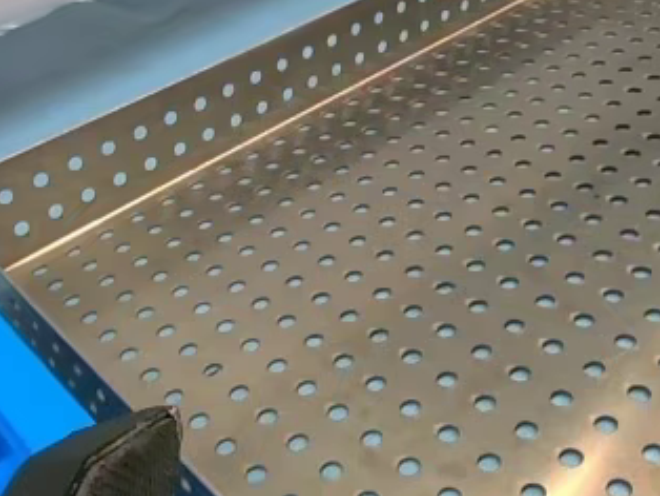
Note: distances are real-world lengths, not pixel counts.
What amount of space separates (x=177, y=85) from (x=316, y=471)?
0.224 m

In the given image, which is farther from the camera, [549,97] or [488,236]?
[549,97]

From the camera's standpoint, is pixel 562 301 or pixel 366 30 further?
pixel 366 30

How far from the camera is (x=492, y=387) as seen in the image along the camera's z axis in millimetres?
289

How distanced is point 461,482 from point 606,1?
379mm

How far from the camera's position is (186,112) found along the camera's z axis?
42.7 centimetres

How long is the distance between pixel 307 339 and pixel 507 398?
3.30 inches

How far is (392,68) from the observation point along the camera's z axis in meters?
0.498

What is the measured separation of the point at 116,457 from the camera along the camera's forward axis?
8.4cm

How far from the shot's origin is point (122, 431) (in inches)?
3.55

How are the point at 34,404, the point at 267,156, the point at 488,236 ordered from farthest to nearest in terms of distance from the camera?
the point at 267,156 → the point at 488,236 → the point at 34,404

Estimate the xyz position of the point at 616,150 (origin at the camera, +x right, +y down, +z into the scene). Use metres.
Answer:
(0.138, -0.047, 0.397)

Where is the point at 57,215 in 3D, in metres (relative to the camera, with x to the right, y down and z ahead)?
(-0.130, -0.015, 0.405)

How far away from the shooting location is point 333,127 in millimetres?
455

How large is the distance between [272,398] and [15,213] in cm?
16.9

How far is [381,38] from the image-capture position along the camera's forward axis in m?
0.489

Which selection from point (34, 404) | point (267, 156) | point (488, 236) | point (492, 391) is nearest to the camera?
point (34, 404)

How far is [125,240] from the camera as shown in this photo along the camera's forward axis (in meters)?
0.399

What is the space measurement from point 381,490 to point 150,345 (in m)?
0.121

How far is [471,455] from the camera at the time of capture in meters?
0.267

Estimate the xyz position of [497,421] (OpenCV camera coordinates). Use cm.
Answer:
(5.7, 5.9, 27.7)

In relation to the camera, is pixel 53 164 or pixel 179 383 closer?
pixel 179 383

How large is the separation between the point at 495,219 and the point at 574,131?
0.276 feet
